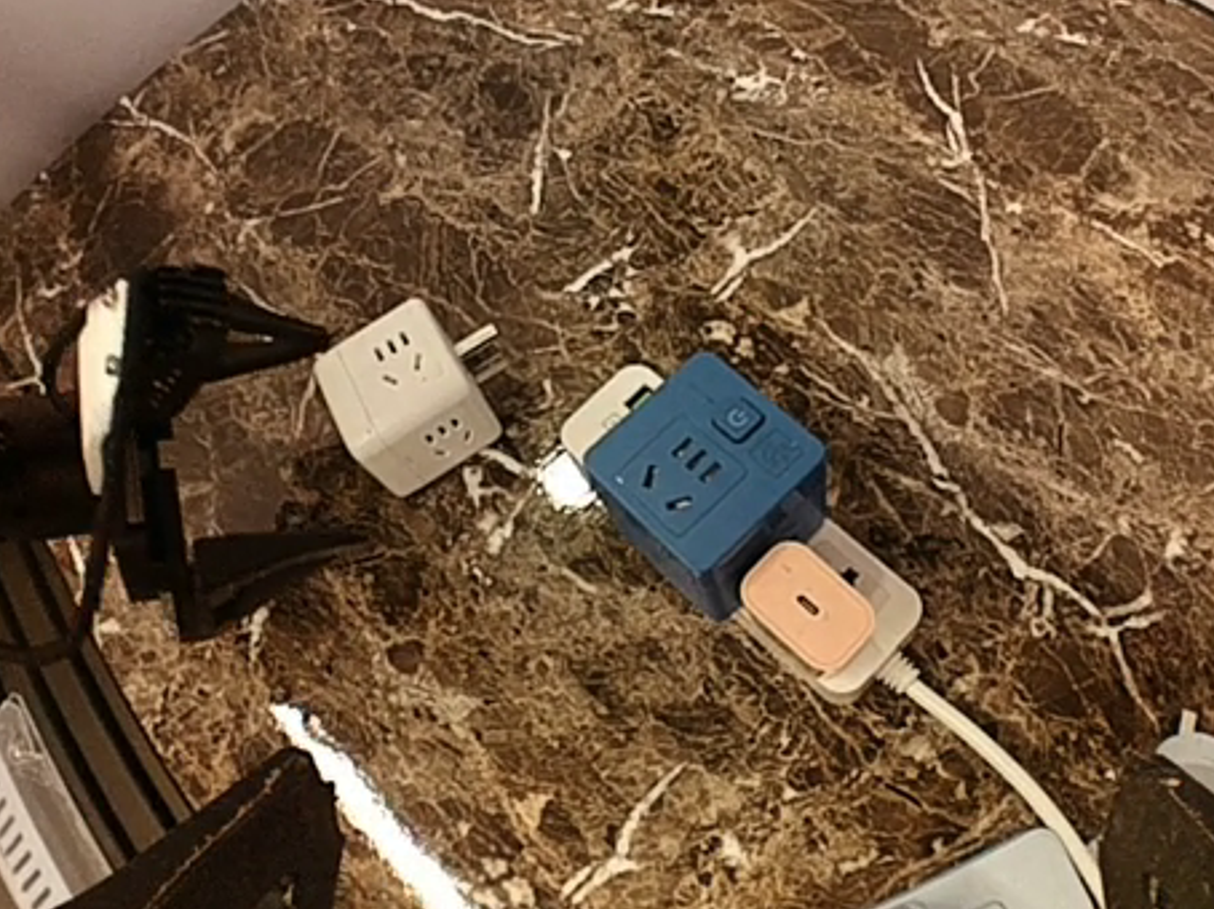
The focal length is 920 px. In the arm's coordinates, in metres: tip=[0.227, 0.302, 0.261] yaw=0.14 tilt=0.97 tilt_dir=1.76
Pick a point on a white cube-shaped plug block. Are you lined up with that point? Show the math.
White cube-shaped plug block: at (410, 413)
Going straight down, the gripper lands at: (780, 830)
Offset right in the image ≈ -0.142 m
Offset up in the image ≈ 0.154 m
Image right, in the arm's axes = (cos(yaw), sin(yaw)) = (cos(0.14), sin(0.14)) = (0.990, 0.140)
Image up, in the arm's axes = (-sin(yaw), cos(yaw)) = (-0.140, 0.990)
Move = offset right × image right + offset up × image up = -0.142 × (0.990, 0.140) + 0.154 × (-0.140, 0.990) = (-0.162, 0.133) m
New position = tip + move = (0.227, 0.302) + (-0.162, 0.133) = (0.065, 0.435) m
Length of the move = √((-0.162)² + 0.133²) = 0.210 m
Lined up (within 0.02 m)? 0.210 ≥ 0.02, so no
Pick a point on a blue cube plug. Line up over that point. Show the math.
Blue cube plug: at (707, 474)
Going straight down, the gripper lands at: (780, 830)
Offset right in the image ≈ -0.019 m
Offset up in the image ≈ 0.111 m
Image right, in the arm's axes = (cos(yaw), sin(yaw)) = (cos(0.14), sin(0.14)) = (0.990, 0.140)
Image up, in the arm's axes = (-sin(yaw), cos(yaw)) = (-0.140, 0.990)
Move = offset right × image right + offset up × image up = -0.019 × (0.990, 0.140) + 0.111 × (-0.140, 0.990) = (-0.034, 0.107) m
New position = tip + move = (0.227, 0.302) + (-0.034, 0.107) = (0.193, 0.409) m
Length of the move = √((-0.034)² + 0.107²) = 0.112 m
Lined up before moving (within 0.02 m)? 0.112 ≥ 0.02, so no
